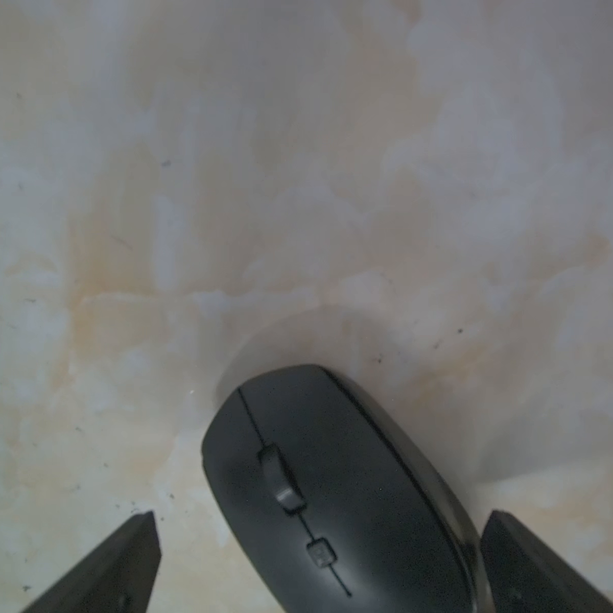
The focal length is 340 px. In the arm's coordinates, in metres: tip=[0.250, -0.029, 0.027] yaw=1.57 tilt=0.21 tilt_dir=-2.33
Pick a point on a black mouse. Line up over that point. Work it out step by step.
Black mouse: pixel (334, 494)
Going straight down, the gripper lands at: (325, 519)
Offset right in the picture ≈ 0.003 m
Offset up in the picture ≈ 0.014 m
Picture right, in the arm's axes = (cos(yaw), sin(yaw)) = (cos(1.57), sin(1.57)) = (0.001, 1.000)
Picture up, in the arm's axes = (-sin(yaw), cos(yaw)) = (-1.000, 0.001)
Move = offset right · picture right + offset up · picture up = 0.003 · (0.001, 1.000) + 0.014 · (-1.000, 0.001) = (-0.014, 0.003) m
Target = tip + move = (0.250, -0.029) + (-0.014, 0.003) = (0.236, -0.026) m
Distance to move = √((-0.014)² + 0.003²) = 0.014 m
Already lined up (within 0.02 m)? 0.014 < 0.02, so yes
